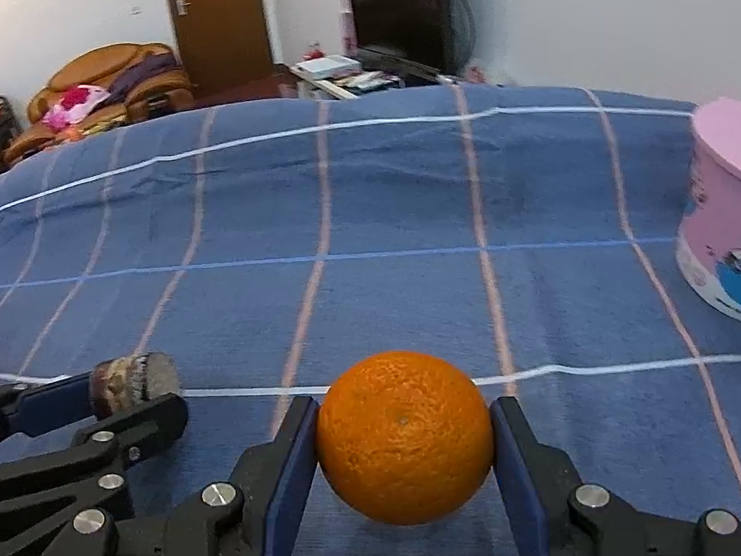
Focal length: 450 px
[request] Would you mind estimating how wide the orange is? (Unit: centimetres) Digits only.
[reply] 4.2
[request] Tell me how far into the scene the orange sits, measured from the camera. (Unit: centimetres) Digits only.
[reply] 9.8
